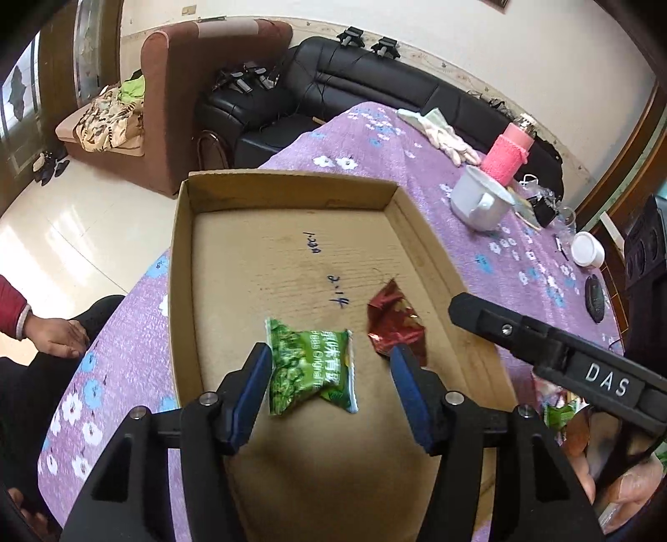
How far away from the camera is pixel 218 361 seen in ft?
0.461

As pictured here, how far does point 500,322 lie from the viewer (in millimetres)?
105

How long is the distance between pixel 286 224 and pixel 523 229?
437mm

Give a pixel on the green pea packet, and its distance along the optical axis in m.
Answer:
[310,370], 0.130 m

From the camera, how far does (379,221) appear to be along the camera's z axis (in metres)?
0.258

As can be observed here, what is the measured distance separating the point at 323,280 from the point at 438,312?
0.104m

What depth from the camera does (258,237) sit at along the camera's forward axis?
0.649ft

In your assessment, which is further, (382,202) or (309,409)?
(382,202)

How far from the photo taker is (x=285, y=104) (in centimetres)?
110.7

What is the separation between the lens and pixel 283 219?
21.7 centimetres

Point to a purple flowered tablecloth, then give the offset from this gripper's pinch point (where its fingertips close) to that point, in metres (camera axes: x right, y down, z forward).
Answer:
(375, 138), offset (0.074, -0.275, 0.250)

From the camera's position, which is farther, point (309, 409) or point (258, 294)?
point (258, 294)

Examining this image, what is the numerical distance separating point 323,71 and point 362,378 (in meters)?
1.519

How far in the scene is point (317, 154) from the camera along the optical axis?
293 millimetres

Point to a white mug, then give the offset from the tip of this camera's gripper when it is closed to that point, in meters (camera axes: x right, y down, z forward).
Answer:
(479, 204), offset (0.171, -0.122, 0.122)

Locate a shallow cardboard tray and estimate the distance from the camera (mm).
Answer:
(183, 259), 150 mm

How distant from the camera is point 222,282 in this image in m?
0.169

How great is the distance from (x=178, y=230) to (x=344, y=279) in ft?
0.423

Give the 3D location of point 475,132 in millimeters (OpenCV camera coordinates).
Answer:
(800, -821, 1085)

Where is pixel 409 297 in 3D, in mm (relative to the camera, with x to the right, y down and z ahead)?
(67, 14, 215)

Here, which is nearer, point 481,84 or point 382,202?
point 382,202
